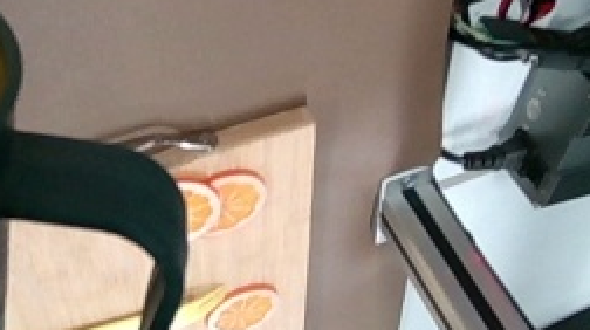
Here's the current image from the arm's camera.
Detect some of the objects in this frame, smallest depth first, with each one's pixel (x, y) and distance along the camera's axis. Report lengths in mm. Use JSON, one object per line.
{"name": "orange slice", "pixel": [202, 202], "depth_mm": 551}
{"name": "orange slice", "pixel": [242, 193], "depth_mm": 564}

